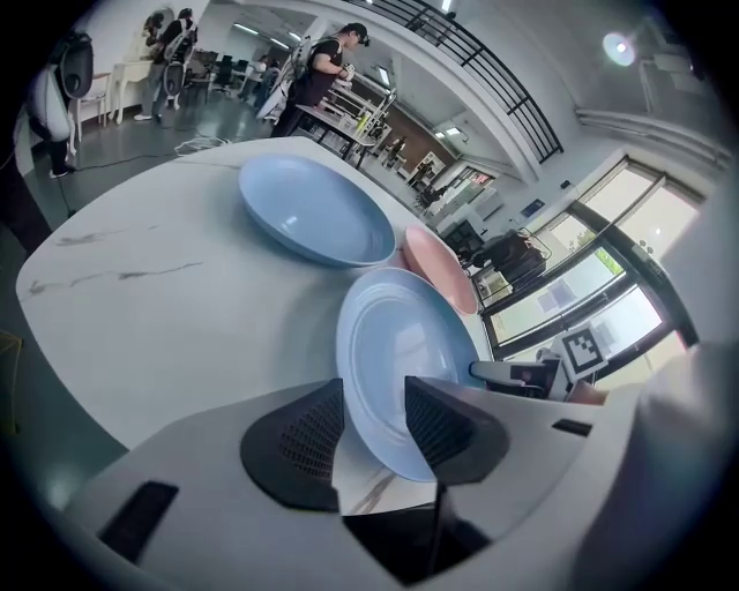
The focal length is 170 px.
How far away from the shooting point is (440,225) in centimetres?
412.5

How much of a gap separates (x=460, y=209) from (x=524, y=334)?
10.263 ft

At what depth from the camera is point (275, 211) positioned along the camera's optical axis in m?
0.20

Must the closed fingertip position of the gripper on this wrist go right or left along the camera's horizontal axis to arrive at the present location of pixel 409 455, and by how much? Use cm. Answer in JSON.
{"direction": "right", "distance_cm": 2.5}

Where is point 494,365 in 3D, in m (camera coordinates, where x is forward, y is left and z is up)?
(0.206, -0.172, -0.100)

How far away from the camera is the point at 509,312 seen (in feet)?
8.07

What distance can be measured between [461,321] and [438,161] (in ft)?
20.74

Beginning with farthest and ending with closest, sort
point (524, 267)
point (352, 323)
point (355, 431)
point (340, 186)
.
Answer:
1. point (524, 267)
2. point (340, 186)
3. point (352, 323)
4. point (355, 431)

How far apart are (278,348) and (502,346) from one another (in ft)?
10.07

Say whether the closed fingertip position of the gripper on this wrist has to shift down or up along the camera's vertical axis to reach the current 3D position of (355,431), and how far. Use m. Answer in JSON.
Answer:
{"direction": "down", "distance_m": 0.066}

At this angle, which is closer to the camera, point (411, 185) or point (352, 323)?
point (352, 323)

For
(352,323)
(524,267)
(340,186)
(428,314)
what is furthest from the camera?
(524,267)

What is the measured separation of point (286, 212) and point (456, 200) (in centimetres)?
515.3

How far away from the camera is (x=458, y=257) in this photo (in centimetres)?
328.1

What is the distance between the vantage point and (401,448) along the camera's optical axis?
12.5 centimetres

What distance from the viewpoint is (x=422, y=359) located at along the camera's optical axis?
228 mm

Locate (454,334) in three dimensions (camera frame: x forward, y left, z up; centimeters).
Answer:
(27.3, -13.8, -6.7)

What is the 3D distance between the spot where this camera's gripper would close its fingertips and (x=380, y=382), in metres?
0.07

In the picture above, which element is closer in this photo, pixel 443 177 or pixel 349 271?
pixel 349 271

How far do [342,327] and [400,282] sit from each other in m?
0.13

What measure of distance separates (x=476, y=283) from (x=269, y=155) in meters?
4.02

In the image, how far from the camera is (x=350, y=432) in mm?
126

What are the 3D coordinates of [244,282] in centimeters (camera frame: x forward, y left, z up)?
(13.8, 11.5, 1.1)

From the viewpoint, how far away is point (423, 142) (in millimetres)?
4269

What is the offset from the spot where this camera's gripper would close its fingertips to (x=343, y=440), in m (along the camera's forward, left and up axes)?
(0.009, 0.031, -0.068)

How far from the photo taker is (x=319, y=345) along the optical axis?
154mm

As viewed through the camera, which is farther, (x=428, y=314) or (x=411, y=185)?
(x=411, y=185)
